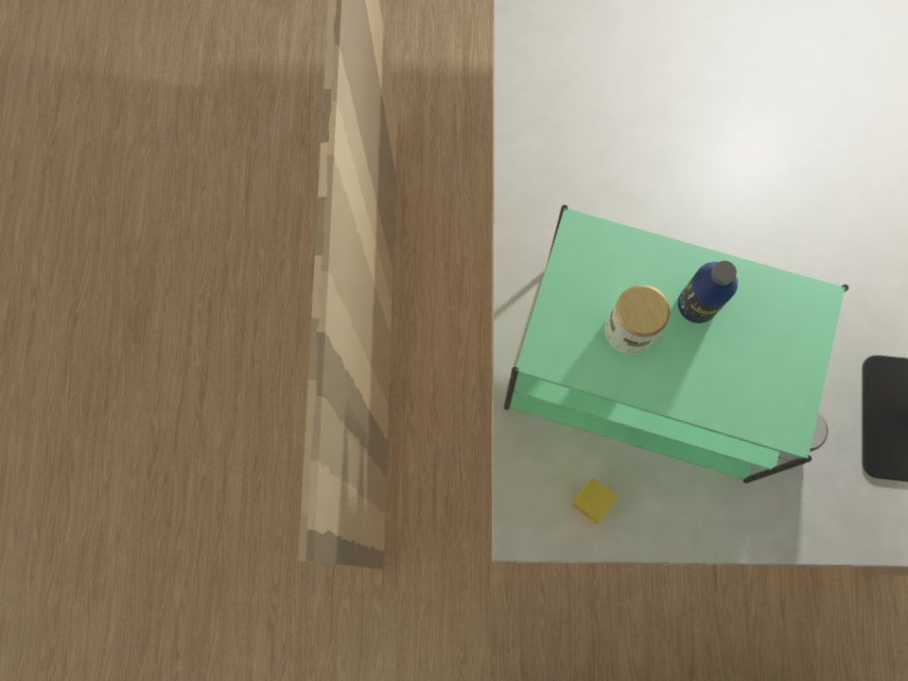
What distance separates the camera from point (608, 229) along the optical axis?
1.395 meters

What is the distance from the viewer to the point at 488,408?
7.476 feet

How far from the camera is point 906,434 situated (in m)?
1.601

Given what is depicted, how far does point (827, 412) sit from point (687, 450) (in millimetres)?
263

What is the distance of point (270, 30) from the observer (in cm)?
255.4

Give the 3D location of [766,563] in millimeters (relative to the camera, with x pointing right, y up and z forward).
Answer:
(530, -378, 1559)

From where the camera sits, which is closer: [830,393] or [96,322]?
[830,393]

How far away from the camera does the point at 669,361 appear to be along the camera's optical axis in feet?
4.404

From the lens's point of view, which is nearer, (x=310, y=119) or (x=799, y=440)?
(x=799, y=440)

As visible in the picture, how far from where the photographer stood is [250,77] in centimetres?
251.8

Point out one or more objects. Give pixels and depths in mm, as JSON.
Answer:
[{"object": "bottle", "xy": [707, 291], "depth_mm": 1247}, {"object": "can", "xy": [637, 319], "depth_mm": 1245}]

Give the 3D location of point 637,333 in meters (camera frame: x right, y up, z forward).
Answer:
(0.249, 0.010, 1.241)

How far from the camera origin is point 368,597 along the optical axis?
216.9 centimetres

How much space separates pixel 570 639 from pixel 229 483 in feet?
2.940

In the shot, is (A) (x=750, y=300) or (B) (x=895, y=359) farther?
(B) (x=895, y=359)

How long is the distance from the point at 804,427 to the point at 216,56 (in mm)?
1912

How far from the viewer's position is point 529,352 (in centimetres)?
134.9

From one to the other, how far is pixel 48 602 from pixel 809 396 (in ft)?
5.850
